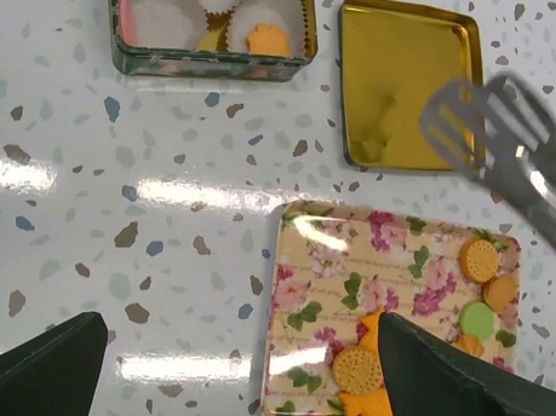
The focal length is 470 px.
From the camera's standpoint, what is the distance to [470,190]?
539 millimetres

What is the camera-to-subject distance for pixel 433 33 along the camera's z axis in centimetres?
53.9

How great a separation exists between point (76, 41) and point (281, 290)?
0.918 feet

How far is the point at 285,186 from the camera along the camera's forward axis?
0.455m

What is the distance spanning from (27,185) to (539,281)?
0.559 metres

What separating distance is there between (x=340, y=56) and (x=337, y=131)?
77 mm

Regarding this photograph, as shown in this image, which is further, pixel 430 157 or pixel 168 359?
pixel 430 157

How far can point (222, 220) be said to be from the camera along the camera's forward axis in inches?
16.91

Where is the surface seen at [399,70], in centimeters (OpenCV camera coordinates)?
(12.9, -14.6, 51.6)

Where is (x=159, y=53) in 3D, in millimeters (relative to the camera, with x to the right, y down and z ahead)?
(-93, -120, 375)

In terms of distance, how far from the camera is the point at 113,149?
1.315 ft

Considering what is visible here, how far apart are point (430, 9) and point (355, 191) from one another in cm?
22.1

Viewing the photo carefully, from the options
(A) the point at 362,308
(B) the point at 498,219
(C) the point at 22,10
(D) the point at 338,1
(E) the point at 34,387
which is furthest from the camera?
(B) the point at 498,219

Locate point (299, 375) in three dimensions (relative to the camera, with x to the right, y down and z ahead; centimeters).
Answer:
(2.1, 15.9, 43.7)

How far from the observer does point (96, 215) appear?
390 mm

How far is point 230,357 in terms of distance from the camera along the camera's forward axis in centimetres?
41.9

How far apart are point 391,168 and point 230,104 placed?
7.02 inches

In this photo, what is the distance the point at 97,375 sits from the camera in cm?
13.7

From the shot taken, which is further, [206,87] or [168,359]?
[206,87]

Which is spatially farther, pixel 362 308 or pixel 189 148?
pixel 362 308

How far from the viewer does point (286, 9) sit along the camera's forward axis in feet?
1.468

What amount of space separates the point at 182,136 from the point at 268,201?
9.8 cm

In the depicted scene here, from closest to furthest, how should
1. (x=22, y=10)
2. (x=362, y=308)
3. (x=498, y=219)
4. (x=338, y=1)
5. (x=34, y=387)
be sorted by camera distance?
1. (x=34, y=387)
2. (x=22, y=10)
3. (x=362, y=308)
4. (x=338, y=1)
5. (x=498, y=219)
